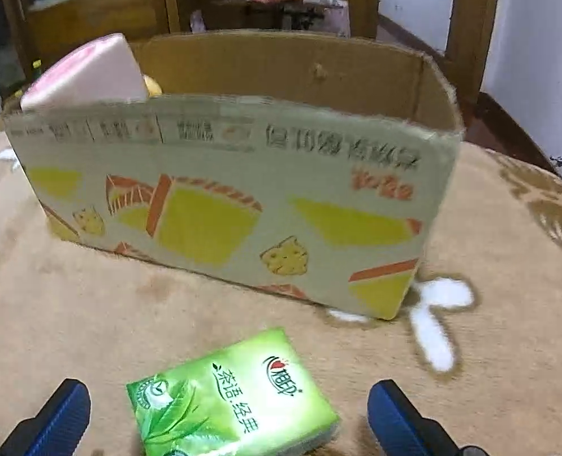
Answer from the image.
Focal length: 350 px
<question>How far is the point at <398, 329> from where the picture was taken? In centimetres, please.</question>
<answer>17.7</answer>
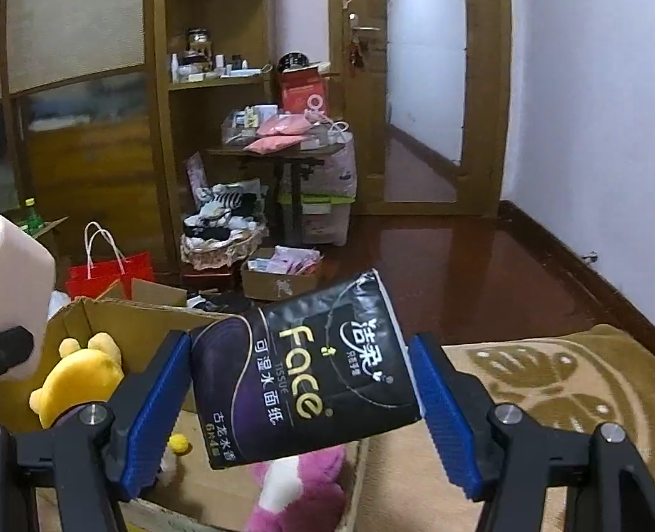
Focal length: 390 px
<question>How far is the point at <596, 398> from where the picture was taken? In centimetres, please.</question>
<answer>29.1</answer>
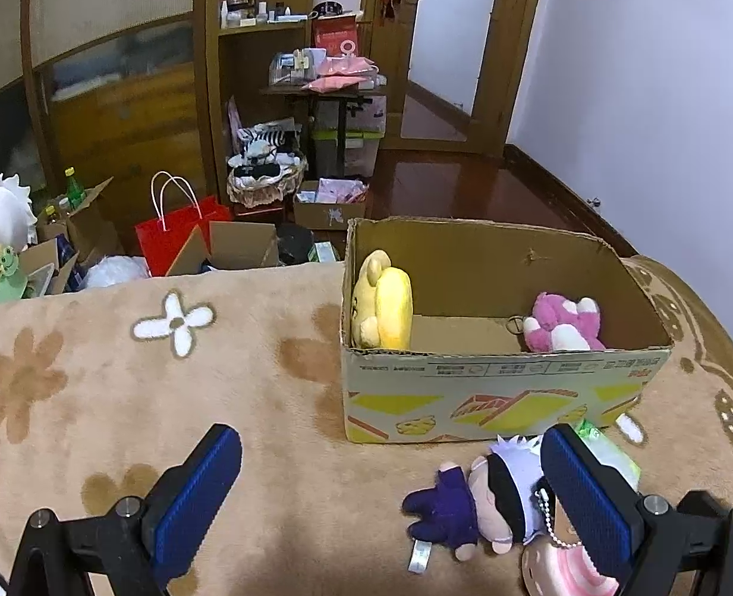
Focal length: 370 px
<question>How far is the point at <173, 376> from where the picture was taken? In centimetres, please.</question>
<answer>29.7</answer>
